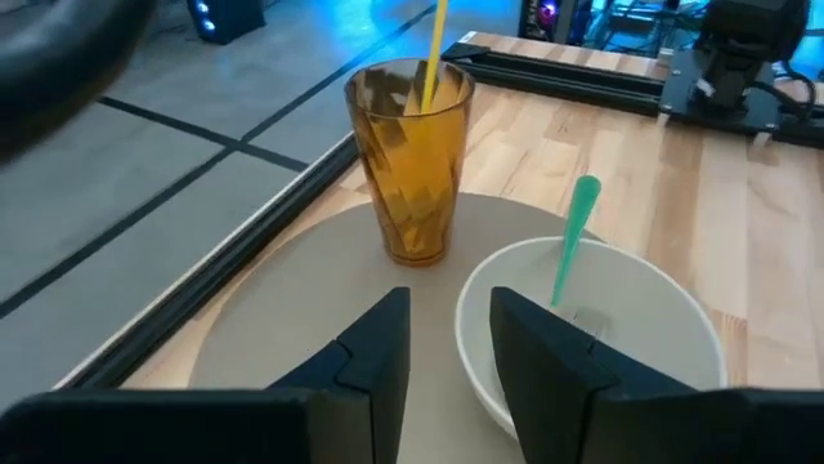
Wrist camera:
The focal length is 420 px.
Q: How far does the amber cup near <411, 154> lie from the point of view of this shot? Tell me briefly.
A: About 28.3 centimetres.
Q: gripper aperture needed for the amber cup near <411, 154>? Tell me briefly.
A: Something like 7.5 centimetres.
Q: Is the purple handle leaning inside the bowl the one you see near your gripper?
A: The handle is green, not purple.
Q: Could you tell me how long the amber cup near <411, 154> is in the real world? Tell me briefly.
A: I'd guess 16.0 centimetres.
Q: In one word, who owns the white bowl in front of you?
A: Unknown
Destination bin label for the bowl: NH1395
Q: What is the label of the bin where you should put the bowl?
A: NH1395
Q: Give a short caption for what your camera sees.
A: Cup and bowl on a round mat
